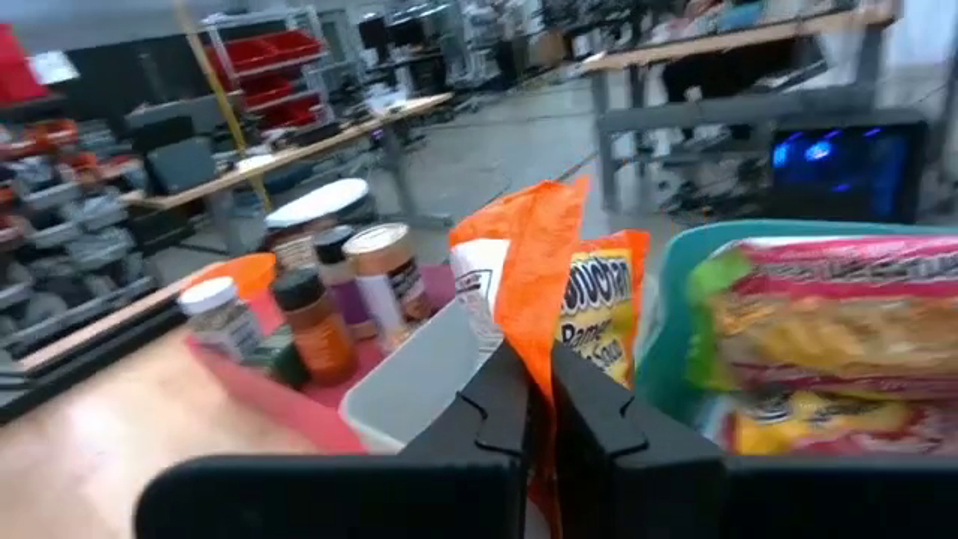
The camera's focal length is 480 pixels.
The span of the dark-lidded orange jar along its longest direction is 11.1 centimetres.
The span of the dark-lidded orange jar from edge to edge is 4.2 centimetres.
